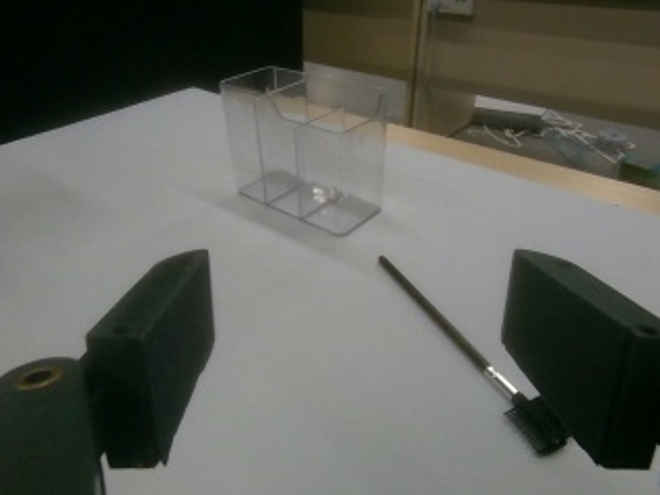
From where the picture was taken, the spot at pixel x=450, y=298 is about 29 centimeters away.
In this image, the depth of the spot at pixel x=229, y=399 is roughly 23 centimeters.
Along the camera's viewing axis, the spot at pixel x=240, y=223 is 37 centimeters out.
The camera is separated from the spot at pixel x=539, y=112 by 224 centimeters.
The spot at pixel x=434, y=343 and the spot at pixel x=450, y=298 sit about 4 centimeters from each other.
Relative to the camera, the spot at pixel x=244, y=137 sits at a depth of 37 centimeters.
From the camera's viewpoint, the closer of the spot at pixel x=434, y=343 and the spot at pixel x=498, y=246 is the spot at pixel x=434, y=343.
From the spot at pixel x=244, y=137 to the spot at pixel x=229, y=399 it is 22 centimeters.
